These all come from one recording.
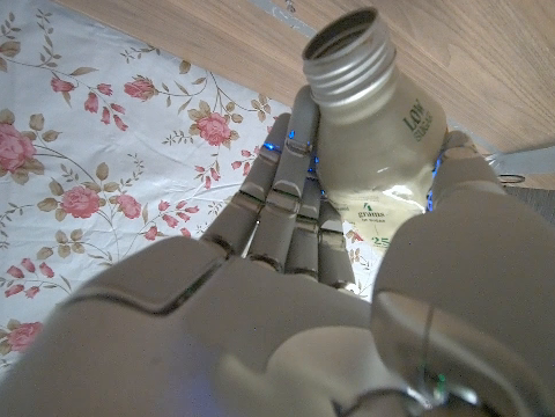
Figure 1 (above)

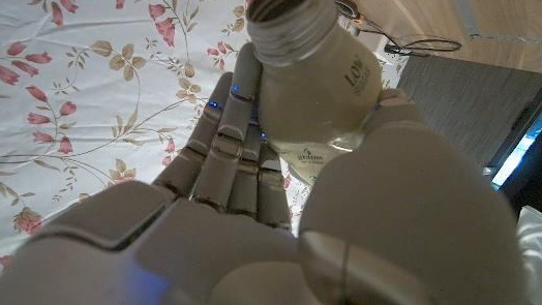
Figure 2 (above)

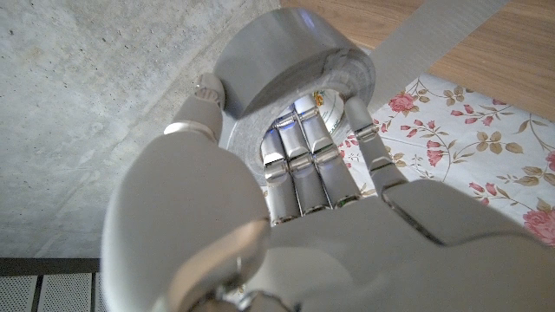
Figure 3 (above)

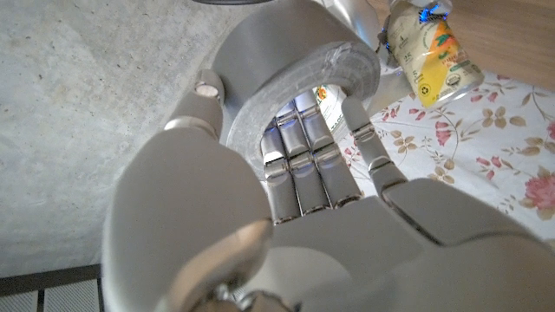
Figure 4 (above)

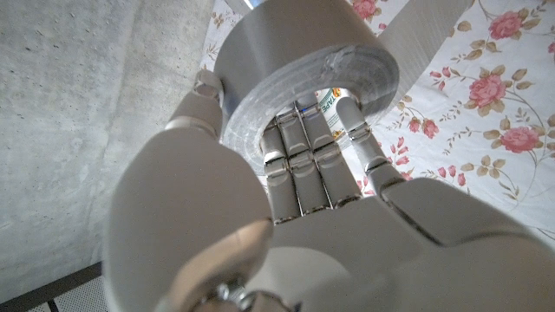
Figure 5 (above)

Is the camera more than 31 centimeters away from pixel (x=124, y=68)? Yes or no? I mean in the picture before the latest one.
Yes
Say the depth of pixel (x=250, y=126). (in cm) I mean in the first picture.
Approximately 53.5 centimeters
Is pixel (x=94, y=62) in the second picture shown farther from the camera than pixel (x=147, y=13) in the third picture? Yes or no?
No
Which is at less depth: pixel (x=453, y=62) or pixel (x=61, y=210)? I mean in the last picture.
Pixel (x=453, y=62)
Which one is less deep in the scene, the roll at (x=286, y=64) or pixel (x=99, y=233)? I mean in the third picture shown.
The roll at (x=286, y=64)
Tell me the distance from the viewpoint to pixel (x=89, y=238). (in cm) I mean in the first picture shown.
Approximately 46.8 centimeters
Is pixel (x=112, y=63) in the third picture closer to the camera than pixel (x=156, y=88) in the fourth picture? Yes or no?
Yes
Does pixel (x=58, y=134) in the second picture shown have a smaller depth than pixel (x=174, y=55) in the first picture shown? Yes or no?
Yes
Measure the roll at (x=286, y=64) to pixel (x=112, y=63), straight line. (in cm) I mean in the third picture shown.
Approximately 87.2 centimeters
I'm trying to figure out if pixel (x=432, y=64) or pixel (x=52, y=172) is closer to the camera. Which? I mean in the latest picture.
Pixel (x=432, y=64)
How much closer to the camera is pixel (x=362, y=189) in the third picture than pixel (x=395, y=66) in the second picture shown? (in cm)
39.9 centimeters
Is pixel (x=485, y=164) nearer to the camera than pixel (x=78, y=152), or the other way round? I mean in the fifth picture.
Pixel (x=485, y=164)
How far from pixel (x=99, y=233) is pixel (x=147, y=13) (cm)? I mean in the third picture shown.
Approximately 105.2 centimeters
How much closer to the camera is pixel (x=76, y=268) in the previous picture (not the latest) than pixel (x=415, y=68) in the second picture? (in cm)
61.7 centimeters
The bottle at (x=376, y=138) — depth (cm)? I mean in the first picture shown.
Approximately 10.4 centimeters
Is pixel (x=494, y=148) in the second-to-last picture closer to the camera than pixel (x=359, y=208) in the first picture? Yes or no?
No
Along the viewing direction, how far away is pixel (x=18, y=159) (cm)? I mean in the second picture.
Approximately 28.7 centimeters
